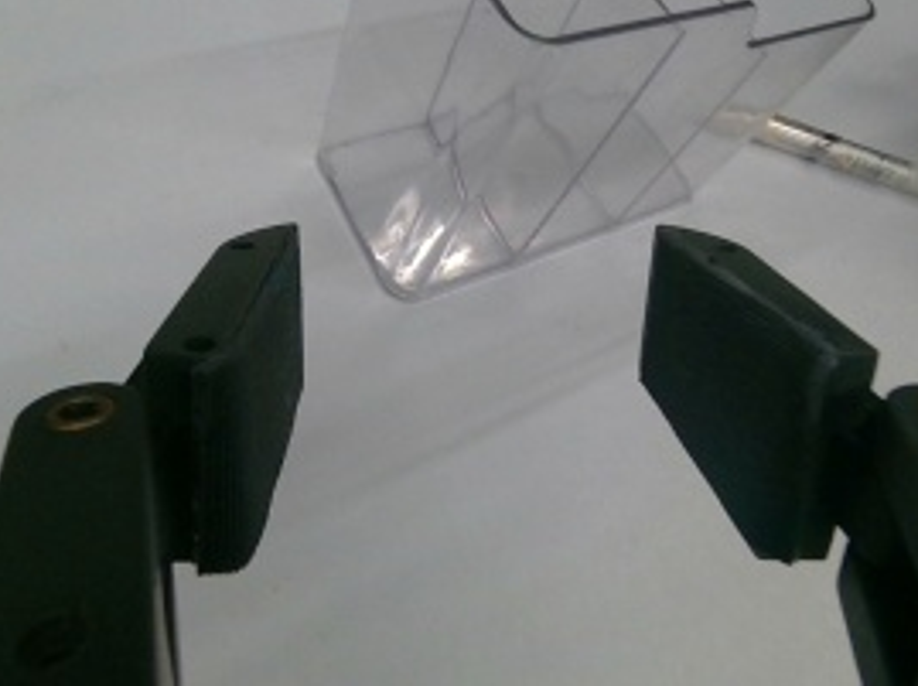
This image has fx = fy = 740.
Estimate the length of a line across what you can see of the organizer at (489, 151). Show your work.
Real size: about 12.9 cm
Edges: (336, 83), (800, 83)
Apparent size = 800 - 336 = 464 px
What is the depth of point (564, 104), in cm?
15.3
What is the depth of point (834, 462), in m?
0.077
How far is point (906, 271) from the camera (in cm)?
28.1
